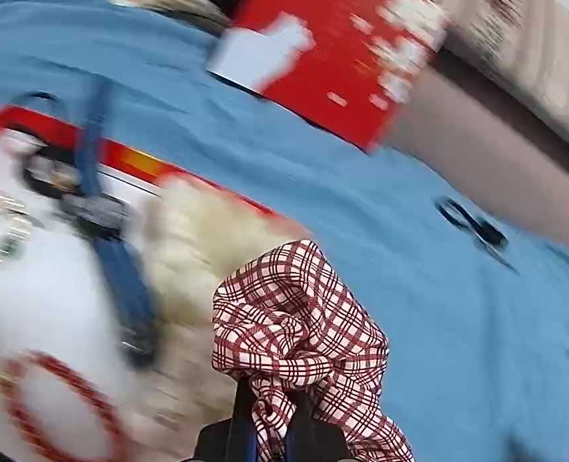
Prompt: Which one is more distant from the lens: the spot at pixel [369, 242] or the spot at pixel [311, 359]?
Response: spot at pixel [369, 242]

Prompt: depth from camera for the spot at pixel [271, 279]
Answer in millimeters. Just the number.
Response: 115

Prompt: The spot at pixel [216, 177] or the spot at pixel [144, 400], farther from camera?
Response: spot at pixel [216, 177]

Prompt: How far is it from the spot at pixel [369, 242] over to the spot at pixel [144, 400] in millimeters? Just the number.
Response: 255

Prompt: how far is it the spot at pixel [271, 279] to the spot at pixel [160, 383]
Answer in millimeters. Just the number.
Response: 114

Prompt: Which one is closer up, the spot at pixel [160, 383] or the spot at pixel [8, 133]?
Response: spot at pixel [160, 383]

